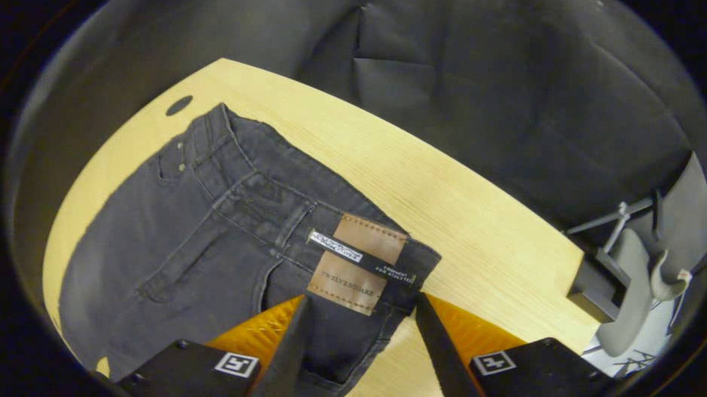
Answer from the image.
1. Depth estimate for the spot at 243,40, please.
38.2 centimeters
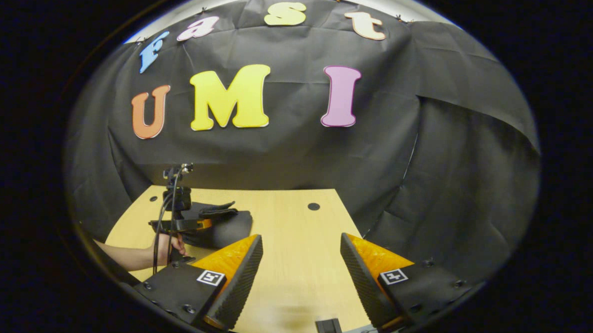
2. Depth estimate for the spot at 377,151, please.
72.1 centimeters
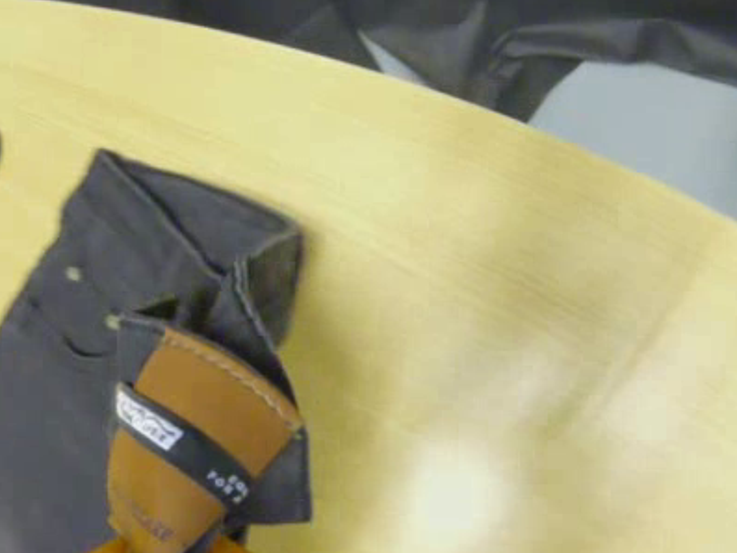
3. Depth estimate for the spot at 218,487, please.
11.8 centimeters
